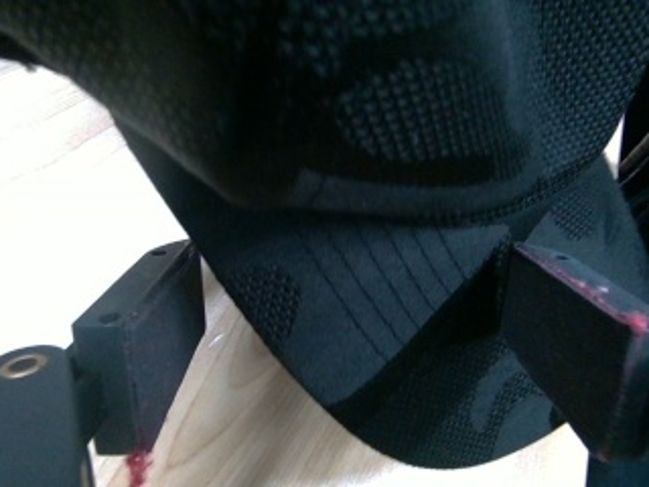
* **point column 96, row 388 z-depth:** 2.5 inches
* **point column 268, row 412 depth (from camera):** 5.9 inches
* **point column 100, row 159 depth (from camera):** 7.1 inches
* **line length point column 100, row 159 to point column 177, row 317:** 5.1 inches
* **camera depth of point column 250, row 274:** 3.6 inches
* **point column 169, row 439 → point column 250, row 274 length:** 3.1 inches
